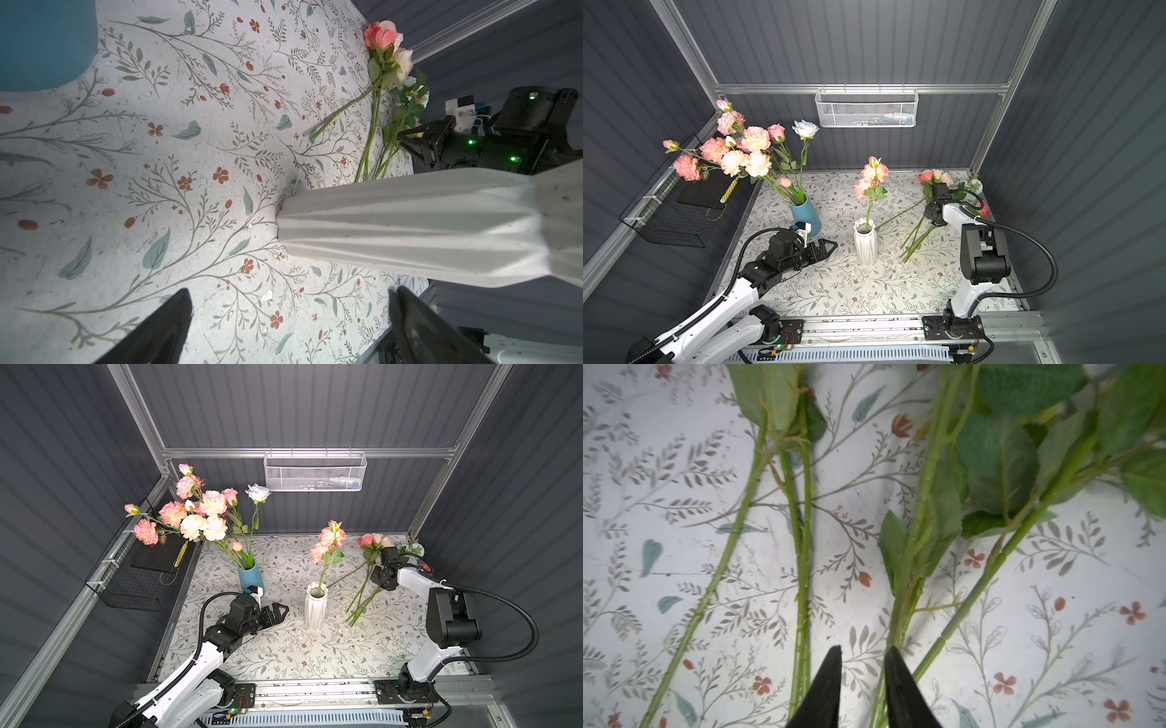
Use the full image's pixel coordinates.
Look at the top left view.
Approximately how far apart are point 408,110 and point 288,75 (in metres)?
0.403

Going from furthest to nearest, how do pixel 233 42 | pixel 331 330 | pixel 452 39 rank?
pixel 452 39 > pixel 331 330 > pixel 233 42

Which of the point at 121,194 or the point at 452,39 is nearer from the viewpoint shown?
the point at 121,194

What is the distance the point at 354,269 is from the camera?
0.365 m

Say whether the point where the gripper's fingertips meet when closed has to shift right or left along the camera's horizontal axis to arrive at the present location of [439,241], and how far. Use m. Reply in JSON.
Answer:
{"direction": "right", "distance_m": 0.098}

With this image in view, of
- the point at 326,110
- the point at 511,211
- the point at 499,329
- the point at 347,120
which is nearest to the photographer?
the point at 511,211

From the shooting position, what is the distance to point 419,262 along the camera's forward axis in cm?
14.7

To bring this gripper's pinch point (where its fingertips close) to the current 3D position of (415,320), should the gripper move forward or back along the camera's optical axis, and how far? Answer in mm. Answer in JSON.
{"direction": "back", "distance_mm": 18}

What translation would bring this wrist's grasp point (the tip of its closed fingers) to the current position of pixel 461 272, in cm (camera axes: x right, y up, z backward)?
(11.1, -0.4, -3.9)

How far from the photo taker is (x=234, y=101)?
0.784 feet

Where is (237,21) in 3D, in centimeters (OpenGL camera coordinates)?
(-6.8, 19.0, -25.8)

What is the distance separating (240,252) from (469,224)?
0.195m

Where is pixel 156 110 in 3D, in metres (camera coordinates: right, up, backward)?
(-0.121, 0.060, -0.182)

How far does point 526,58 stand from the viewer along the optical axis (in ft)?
1.777

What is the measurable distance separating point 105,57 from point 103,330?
0.627 ft

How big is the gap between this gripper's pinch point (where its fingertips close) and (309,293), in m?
0.210

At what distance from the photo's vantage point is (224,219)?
0.212m

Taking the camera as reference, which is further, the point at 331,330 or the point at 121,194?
the point at 331,330

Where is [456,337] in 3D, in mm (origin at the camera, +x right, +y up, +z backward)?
(51, -45, -63)

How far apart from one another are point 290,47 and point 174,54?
0.184 metres

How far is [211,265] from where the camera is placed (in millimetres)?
198

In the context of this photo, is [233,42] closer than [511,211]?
No

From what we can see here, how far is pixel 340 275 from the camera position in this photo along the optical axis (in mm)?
333

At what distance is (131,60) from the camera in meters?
0.175

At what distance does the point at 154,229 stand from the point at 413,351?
0.614 feet

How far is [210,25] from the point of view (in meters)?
0.229

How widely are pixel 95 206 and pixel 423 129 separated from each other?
514 mm
